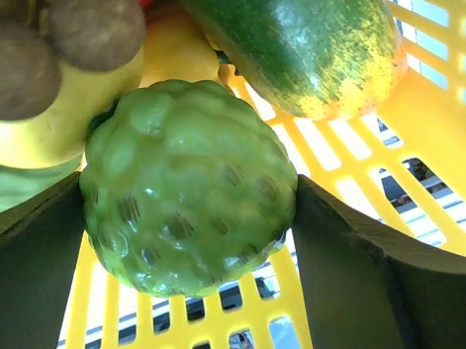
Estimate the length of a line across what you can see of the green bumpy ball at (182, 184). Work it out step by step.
Actual size: about 6.1 cm
Opposite edges: (135, 90), (230, 280)
Size in the image = sqrt((230 - 135)^2 + (280 - 90)^2) = 212 px
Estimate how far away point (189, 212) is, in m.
0.101
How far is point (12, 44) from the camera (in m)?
0.078
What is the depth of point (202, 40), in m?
0.182
